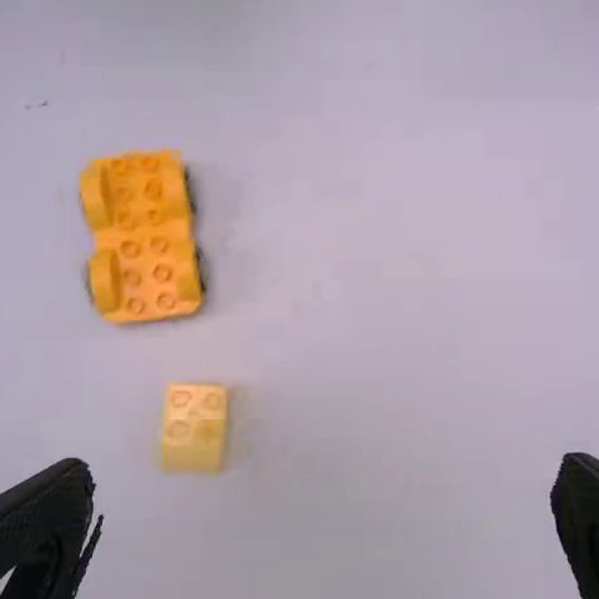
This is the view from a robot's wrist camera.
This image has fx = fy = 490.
My fingers vs the loose yellow block at x=194, y=428: how far apart, left to right (metres)?
left 0.068 meters

Determine the axial distance between the fingertips and the loose yellow block at x=194, y=428. I need it in metres.
0.129 meters

